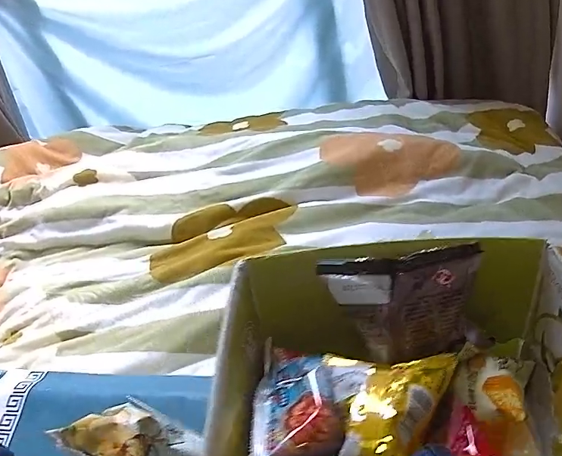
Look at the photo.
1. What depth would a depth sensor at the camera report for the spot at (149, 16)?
Roughly 1.388 metres.
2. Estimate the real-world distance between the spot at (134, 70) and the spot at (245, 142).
Roughly 0.638 metres.
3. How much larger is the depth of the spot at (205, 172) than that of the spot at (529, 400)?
Roughly 0.744 metres.
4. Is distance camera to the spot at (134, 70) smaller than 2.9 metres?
Yep.
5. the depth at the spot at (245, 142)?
Roughly 1.138 metres.
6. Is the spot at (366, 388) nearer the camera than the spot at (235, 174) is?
Yep.
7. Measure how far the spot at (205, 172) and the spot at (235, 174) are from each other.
Roughly 0.082 metres.
